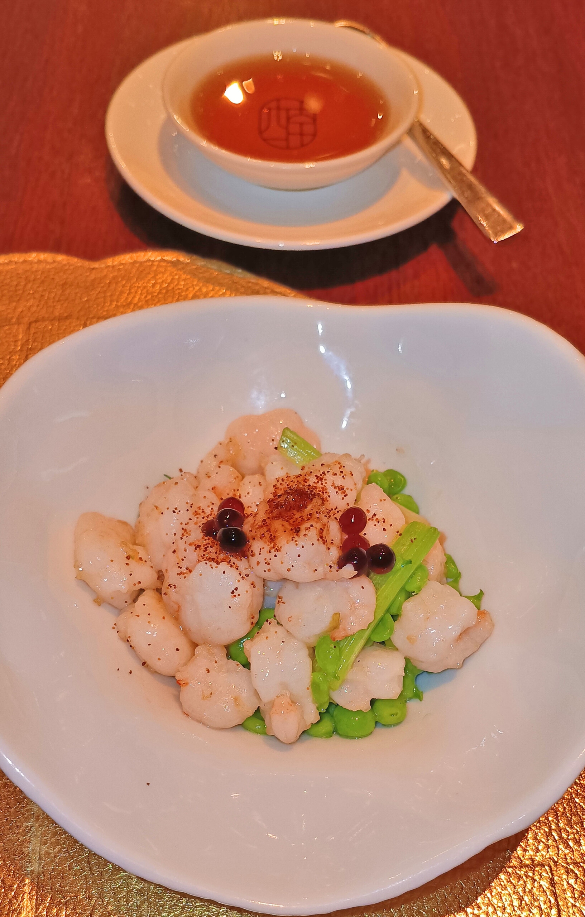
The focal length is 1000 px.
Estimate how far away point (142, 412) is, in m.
0.334
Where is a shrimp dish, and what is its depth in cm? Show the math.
Pixel: (282, 585)
Opposite edges: (77, 526), (488, 636)
Size in pixels = √((488 - 77)² + (636 - 526)²) = 425 px
Physical size ≈ 12.9 cm
Distance = focal length × physical size / size in pixels = 1000 × 12.9 / 425 = 30.4 cm
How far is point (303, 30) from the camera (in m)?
0.442
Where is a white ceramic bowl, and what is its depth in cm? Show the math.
Pixel: (291, 43)
Opposite edges: (162, 83), (417, 102)
Size in pixels = √((417 - 162)² + (102 - 83)²) = 256 px
Physical size ≈ 10.8 cm
Distance = focal length × physical size / size in pixels = 1000 × 10.8 / 256 = 42.2 cm
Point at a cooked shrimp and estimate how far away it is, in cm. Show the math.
Pixel: (282, 681)
Opposite edges: (268, 621), (295, 741)
Size in pixels = √((295 - 268)² + (741 - 621)²) = 123 px
Physical size ≈ 3.6 cm
Distance = focal length × physical size / size in pixels = 1000 × 3.6 / 123 = 29.3 cm
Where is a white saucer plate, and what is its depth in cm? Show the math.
Pixel: (268, 207)
Opposite edges: (114, 161), (471, 166)
Size in pixels = √((471 - 114)² + (166 - 161)²) = 357 px
Physical size ≈ 14.6 cm
Distance = focal length × physical size / size in pixels = 1000 × 14.6 / 357 = 40.9 cm
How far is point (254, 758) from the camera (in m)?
0.282
